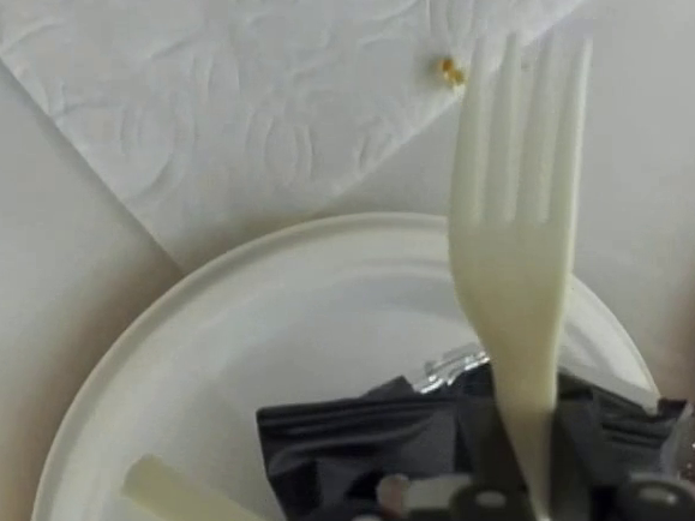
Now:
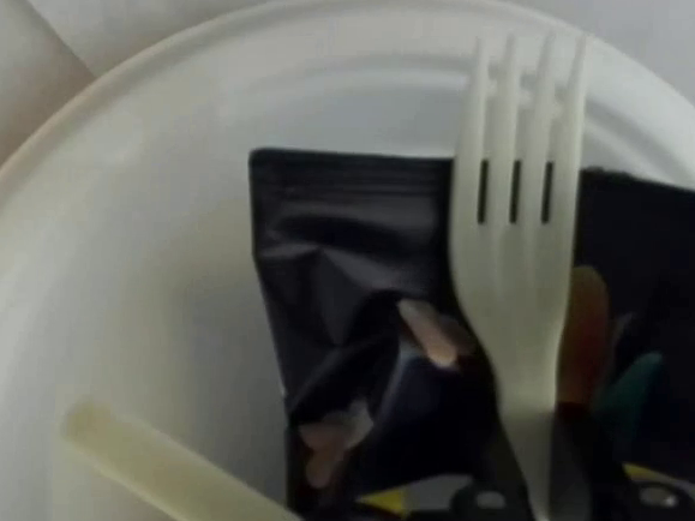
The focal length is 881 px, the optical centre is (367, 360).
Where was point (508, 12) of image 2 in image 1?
hidden
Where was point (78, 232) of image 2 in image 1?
[168, 379]
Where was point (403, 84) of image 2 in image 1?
[389, 275]
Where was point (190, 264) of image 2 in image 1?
[237, 393]
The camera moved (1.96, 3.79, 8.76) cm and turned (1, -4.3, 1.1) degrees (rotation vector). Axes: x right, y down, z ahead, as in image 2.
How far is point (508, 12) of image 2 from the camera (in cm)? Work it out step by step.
In image 1: hidden, so can't triangulate
Depth: about 19.2 cm
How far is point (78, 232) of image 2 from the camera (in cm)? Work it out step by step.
In image 1: (168, 379)
Lens distortion: small
Without the rotation = (168, 379) rotated by (-1, 4.3, -1.1) degrees = (237, 397)
Disparity in y = 397 - 232 = 165 px
Pixels from centre = 397 - 360 = 37 px
Depth = (focal length * move down - pixels from centre * move ahead) / disparity = (881 * 3.79 - 37 * 8.76) / 165 = (3338.99 - 324.12) / 165 = 3014.87 / 165 = 18.3 cm
